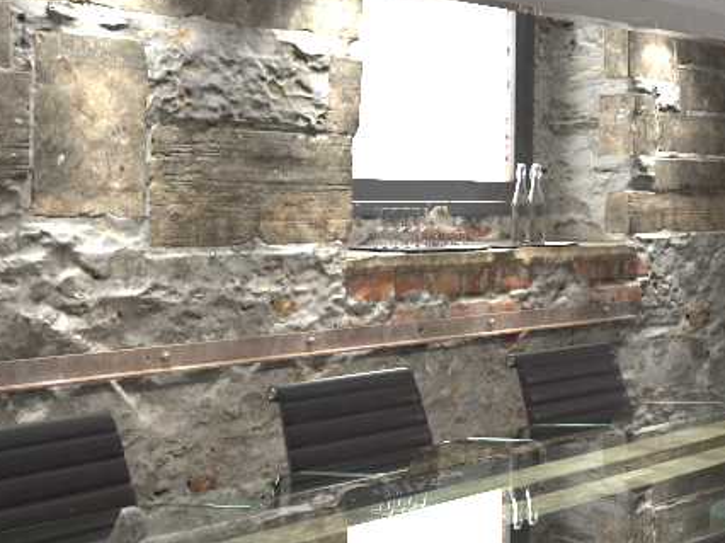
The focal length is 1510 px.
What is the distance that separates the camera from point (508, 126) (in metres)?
5.97

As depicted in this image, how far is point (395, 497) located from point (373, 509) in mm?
111

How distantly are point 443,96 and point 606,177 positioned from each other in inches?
32.4

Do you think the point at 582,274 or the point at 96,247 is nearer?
the point at 96,247

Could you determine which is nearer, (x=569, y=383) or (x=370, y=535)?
(x=370, y=535)

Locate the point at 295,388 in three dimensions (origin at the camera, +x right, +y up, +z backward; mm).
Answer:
(-149, -262, -3469)

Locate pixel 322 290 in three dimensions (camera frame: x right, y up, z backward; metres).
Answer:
(-0.12, -0.05, -4.63)

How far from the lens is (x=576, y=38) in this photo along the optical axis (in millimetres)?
6072

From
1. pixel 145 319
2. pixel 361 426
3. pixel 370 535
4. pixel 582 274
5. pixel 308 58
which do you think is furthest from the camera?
pixel 582 274

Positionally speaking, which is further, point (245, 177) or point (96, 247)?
point (245, 177)

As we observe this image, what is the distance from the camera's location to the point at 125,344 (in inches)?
161

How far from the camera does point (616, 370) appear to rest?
14.4 feet

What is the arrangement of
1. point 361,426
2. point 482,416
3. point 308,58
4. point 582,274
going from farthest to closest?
point 582,274 → point 482,416 → point 308,58 → point 361,426

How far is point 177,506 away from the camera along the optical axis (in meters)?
2.78

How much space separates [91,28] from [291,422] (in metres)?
1.23

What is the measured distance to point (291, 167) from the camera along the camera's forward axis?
14.8 ft

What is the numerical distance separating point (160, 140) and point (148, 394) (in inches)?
27.0

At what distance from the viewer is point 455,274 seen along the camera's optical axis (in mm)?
5092

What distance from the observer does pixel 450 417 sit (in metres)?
5.13

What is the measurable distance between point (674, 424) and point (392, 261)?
1379 mm

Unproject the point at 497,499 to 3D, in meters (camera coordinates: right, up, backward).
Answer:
(0.25, -0.42, -2.82)

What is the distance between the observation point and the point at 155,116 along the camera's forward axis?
4.13 m

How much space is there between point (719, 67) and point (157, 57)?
3165 mm
